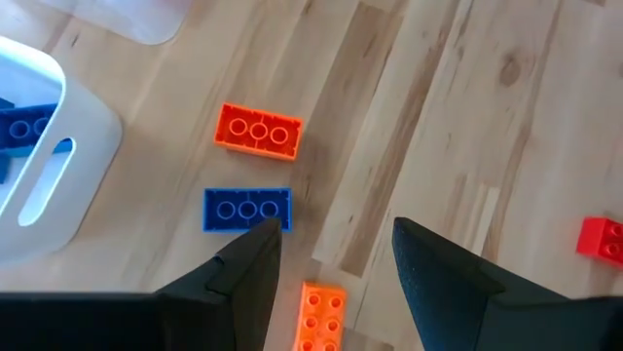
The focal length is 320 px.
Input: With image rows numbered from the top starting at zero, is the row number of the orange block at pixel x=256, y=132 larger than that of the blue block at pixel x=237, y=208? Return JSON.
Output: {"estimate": "no"}
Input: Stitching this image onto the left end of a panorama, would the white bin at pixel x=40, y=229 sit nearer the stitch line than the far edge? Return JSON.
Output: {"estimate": "no"}
